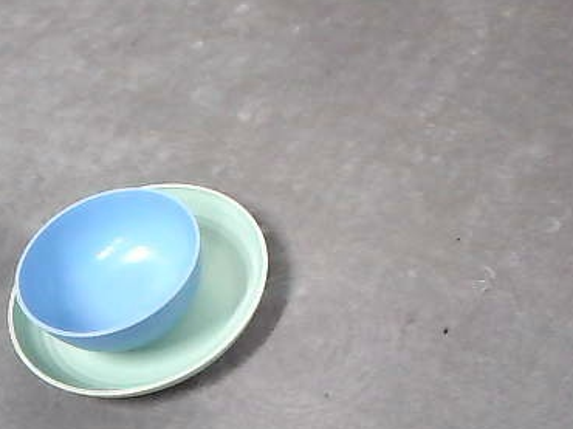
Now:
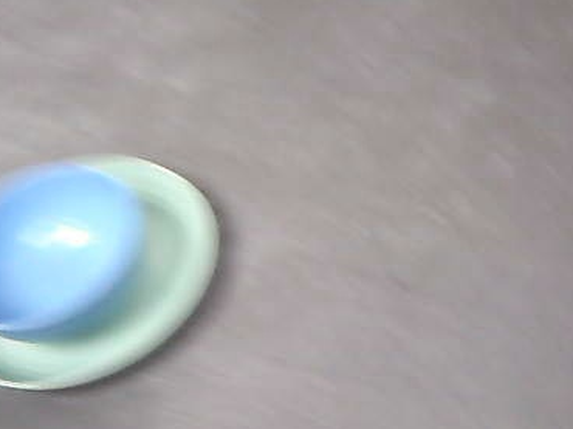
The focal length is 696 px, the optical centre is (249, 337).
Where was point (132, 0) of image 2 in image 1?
[205, 30]
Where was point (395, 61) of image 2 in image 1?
[457, 112]
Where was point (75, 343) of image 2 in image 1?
[129, 358]
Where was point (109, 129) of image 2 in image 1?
[174, 154]
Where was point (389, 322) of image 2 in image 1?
[433, 367]
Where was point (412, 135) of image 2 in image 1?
[469, 186]
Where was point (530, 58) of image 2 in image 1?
out of view
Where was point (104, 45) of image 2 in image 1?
[175, 72]
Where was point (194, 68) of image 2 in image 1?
[260, 102]
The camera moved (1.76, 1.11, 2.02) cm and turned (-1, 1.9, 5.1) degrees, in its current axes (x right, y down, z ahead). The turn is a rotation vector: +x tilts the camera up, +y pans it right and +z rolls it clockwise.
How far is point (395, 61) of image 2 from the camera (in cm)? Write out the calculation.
Match in image 1: (457, 112)
Lens distortion: small
With the camera's turn undone = (457, 112) rotated by (1, -1.9, -5.1) degrees = (412, 84)
Parallax in y = 84 - 61 = 23 px
Pixels from centre = 84 - 337 = -253 px
Depth = (focal length × move down - pixels from centre × move ahead) / parallax = (696 × 1.11 - (-253) × 2.02) / 23 = (772.56 - (-511.06)) / 23 = 1283.62 / 23 = 55.8 cm
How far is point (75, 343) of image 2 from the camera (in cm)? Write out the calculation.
Match in image 1: (129, 358)
Lens distortion: small
With the camera's turn undone = (129, 358) rotated by (1, -1.9, -5.1) degrees = (107, 358)
Parallax in x = 107 - 75 = 32 px
Pixels from centre = 107 - 249 = -142 px
Depth = (focal length × move right - pixels from centre × move ahead) / parallax = (696 × 1.76 - (-142) × 2.02) / 32 = (1224.96 - (-286.84)) / 32 = 1511.8 / 32 = 47.2 cm
